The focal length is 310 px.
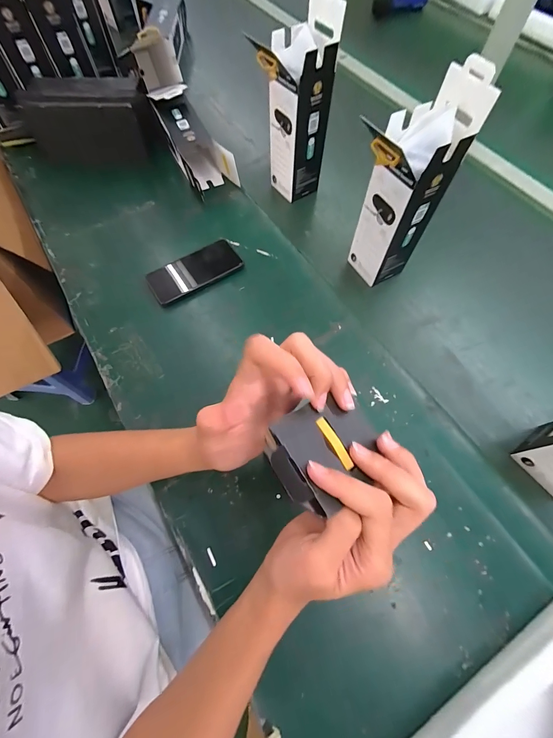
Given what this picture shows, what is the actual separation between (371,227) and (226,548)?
51.7 cm

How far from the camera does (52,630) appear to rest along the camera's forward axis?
28.7cm

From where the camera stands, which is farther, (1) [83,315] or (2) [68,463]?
(1) [83,315]

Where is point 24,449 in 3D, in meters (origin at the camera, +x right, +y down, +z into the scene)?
(-0.271, 0.086, 0.334)

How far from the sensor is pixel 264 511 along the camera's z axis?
401mm

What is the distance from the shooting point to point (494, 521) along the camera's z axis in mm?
397

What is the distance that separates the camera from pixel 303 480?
212 millimetres

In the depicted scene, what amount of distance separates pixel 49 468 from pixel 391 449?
374 mm

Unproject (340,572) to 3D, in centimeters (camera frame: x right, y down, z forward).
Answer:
(4.3, 13.5, 20.6)

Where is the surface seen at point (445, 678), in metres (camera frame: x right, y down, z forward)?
(0.181, 0.332, 0.333)

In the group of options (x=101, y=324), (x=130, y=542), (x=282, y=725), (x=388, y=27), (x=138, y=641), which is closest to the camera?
(x=282, y=725)

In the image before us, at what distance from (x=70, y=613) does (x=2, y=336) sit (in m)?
0.561

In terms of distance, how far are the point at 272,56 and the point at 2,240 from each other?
674 mm

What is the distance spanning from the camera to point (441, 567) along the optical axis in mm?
379

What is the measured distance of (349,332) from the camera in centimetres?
51.4

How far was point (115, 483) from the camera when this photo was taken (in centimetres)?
35.3

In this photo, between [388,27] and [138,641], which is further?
[388,27]

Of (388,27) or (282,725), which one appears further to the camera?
(388,27)

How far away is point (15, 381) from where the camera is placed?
25.52 inches

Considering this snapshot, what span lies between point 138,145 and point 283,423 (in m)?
0.742

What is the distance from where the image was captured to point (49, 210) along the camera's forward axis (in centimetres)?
64.6

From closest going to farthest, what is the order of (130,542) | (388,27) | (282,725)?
(282,725) < (130,542) < (388,27)

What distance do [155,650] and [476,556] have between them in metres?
0.406
